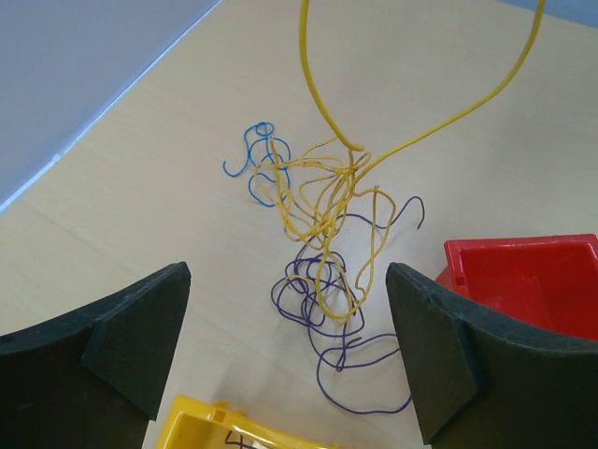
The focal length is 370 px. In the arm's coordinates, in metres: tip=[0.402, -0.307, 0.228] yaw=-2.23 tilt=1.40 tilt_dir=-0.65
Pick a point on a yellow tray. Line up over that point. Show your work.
Yellow tray: pixel (193, 429)
Going straight down, the gripper lands at: (312, 360)
Offset right in the picture ≈ -0.088 m
Offset up in the picture ≈ -0.056 m
Picture right, in the arm's axes = (cos(yaw), sin(yaw)) = (cos(-2.23), sin(-2.23)) = (-0.612, -0.790)
Picture up, in the arm's axes = (-sin(yaw), cos(yaw)) = (0.790, -0.612)
Move = offset right × picture right + offset up × picture up = -0.088 × (-0.612, -0.790) + (-0.056) × (0.790, -0.612) = (0.010, 0.104) m
New position = tip + move = (0.402, -0.307) + (0.010, 0.104) = (0.412, -0.203) m
Distance to move = √(0.010² + 0.104²) = 0.104 m
Lined up to begin with (within 0.02 m)? 0.104 ≥ 0.02, so no
